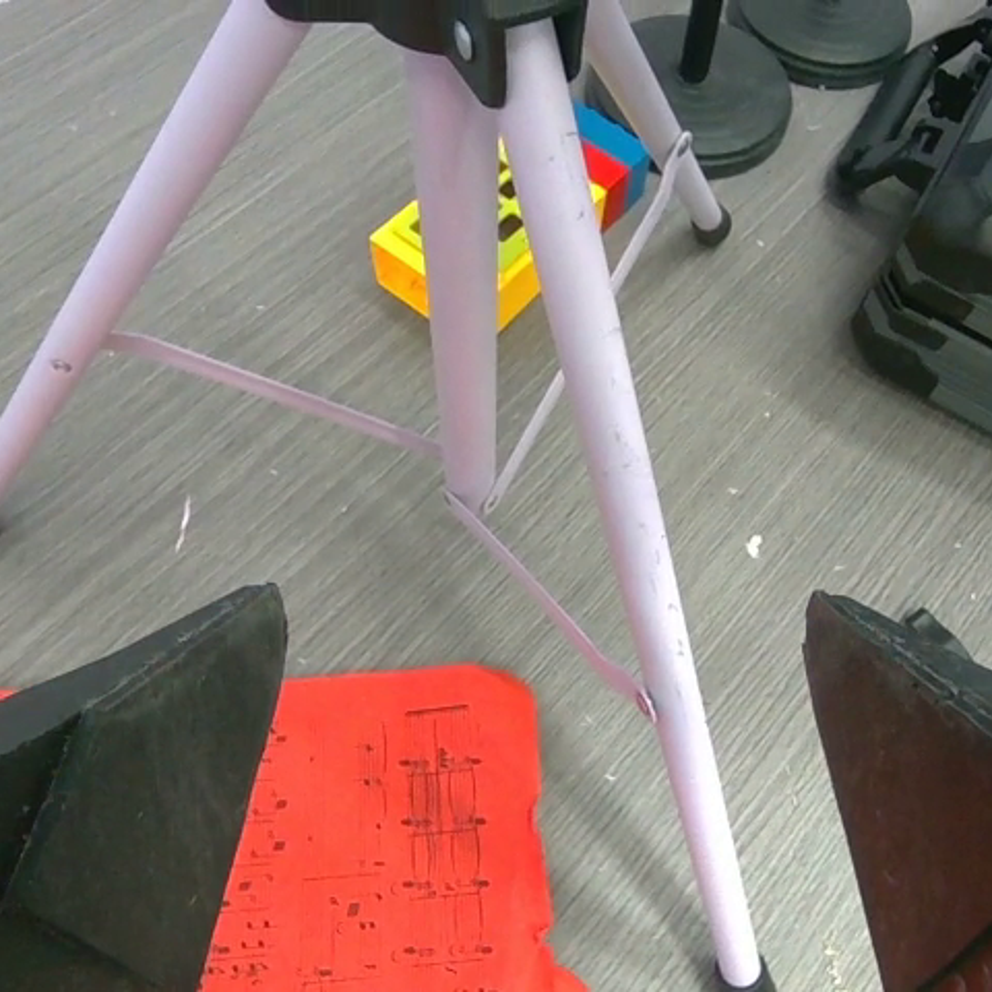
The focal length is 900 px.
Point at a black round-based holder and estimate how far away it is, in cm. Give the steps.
Pixel: (833, 40)
Opposite edges: (763, 44), (908, 44)
Size in pixels = 908 - 763 = 145 px
Physical size ~ 8.7 cm
Distance from the camera = focal length * physical size / size in pixels = 900 * 8.7 / 145 = 54.0 cm
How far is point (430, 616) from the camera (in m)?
0.362
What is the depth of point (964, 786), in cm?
9.2
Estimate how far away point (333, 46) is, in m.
0.501
